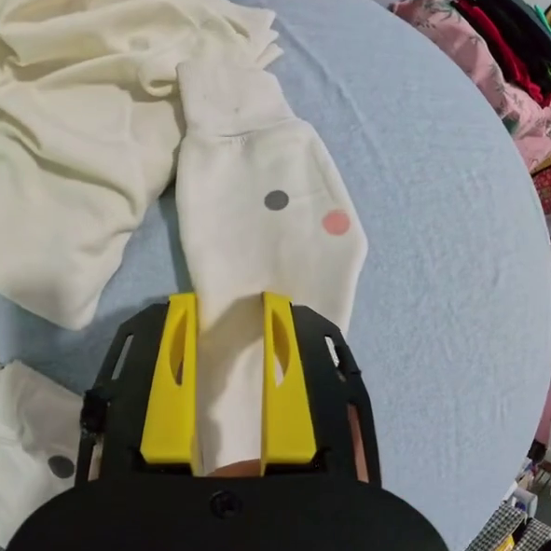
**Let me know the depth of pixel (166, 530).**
around 0.032 meters

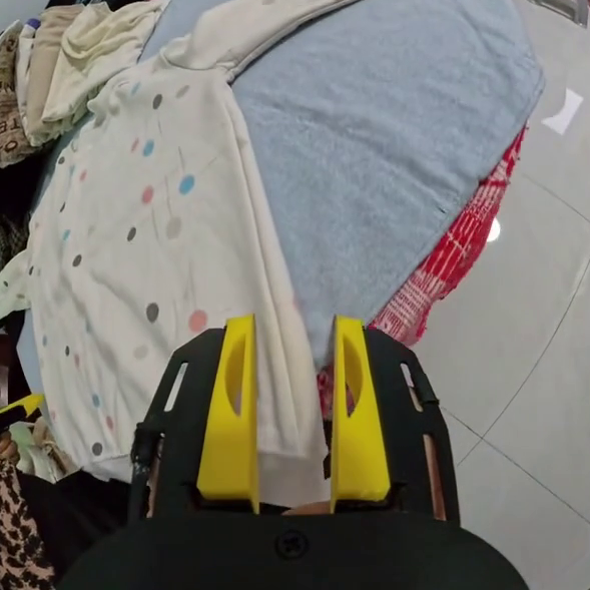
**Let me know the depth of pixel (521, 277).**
around 0.825 meters

